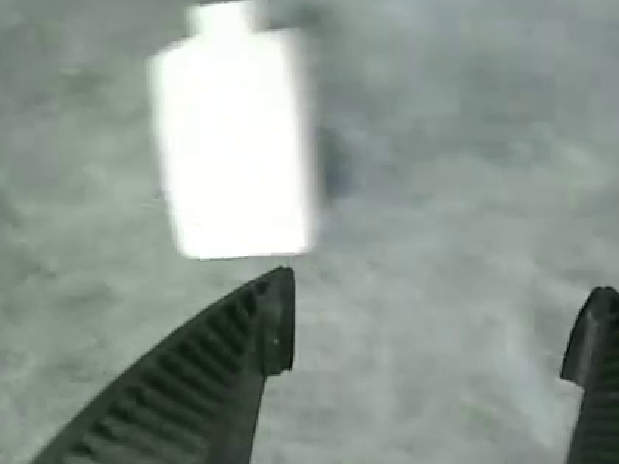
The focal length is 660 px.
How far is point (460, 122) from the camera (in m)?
0.159
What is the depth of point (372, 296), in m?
0.177
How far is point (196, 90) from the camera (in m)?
0.138
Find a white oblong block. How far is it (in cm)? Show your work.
Pixel: (236, 136)
Endpoints: (225, 2), (242, 257)
Span in the image = sqrt((242 - 225)^2 + (257 - 2)^2) = 256 px
Physical span: about 5.6 cm
Distance from the camera = focal length * physical span / span in the image = 660 * 5.6 / 256 = 14.4 cm
